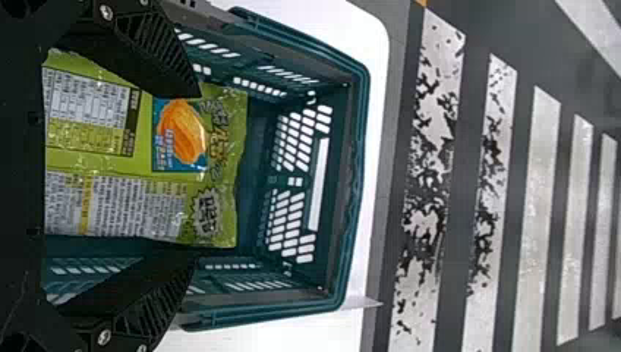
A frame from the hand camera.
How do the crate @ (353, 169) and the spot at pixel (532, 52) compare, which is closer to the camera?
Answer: The crate @ (353, 169).
